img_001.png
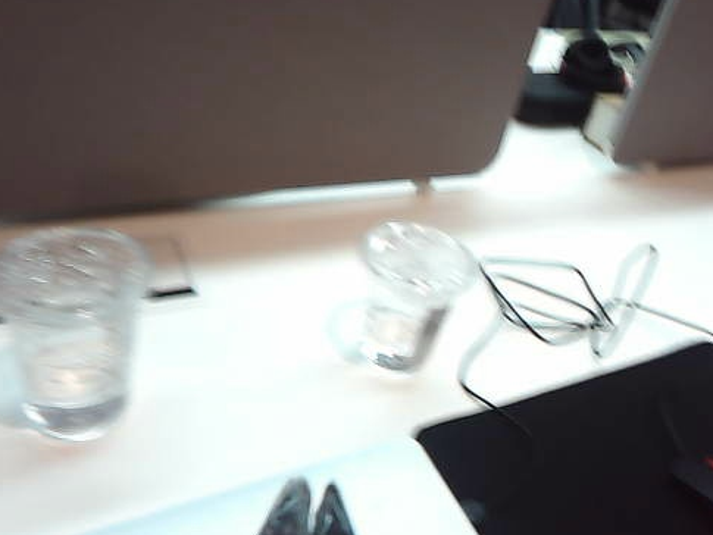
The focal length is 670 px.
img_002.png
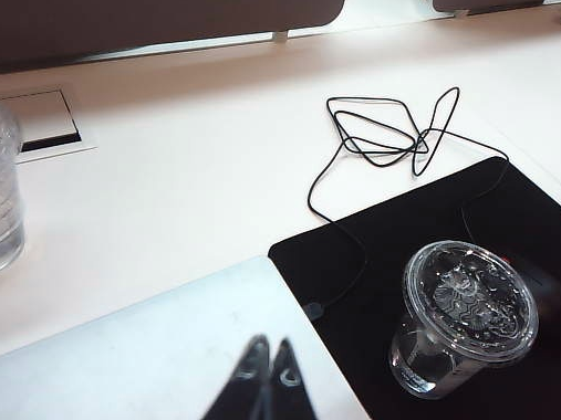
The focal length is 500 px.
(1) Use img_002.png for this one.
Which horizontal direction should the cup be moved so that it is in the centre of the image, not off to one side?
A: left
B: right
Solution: A: left
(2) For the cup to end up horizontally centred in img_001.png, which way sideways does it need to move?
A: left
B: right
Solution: B: right
